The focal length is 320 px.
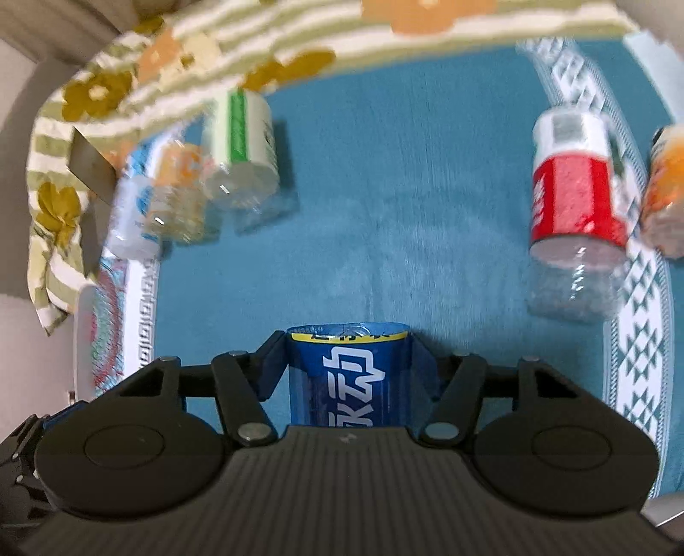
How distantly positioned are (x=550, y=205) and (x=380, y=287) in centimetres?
12.4

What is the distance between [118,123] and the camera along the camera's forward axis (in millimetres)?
765

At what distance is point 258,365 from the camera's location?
10.2 cm

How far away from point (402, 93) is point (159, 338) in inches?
12.91

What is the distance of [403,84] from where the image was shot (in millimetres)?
247

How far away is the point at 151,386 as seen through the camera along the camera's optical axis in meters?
0.08

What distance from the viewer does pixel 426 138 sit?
0.23 metres

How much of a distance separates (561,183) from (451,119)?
115 millimetres

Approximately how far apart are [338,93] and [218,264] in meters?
0.19

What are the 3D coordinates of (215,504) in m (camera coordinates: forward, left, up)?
(0.036, 0.021, -0.037)

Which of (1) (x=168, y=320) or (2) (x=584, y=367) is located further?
(1) (x=168, y=320)

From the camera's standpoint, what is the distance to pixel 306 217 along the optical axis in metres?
0.25

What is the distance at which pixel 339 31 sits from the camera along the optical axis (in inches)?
21.08

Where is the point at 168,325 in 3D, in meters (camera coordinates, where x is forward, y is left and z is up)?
(0.277, 0.175, -0.058)

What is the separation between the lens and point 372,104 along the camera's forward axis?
0.25 meters

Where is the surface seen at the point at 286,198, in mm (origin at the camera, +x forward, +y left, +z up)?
(258, 50, 57)

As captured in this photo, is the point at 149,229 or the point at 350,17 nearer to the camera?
the point at 149,229

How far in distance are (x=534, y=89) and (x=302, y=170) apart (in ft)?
0.71

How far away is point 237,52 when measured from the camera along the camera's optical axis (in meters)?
0.65

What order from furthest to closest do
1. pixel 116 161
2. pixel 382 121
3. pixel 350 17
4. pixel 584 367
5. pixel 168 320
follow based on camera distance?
pixel 116 161, pixel 350 17, pixel 168 320, pixel 382 121, pixel 584 367

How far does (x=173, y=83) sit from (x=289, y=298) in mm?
851

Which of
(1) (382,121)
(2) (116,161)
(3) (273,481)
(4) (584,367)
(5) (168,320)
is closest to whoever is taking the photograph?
(3) (273,481)

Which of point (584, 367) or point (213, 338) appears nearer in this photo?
point (584, 367)
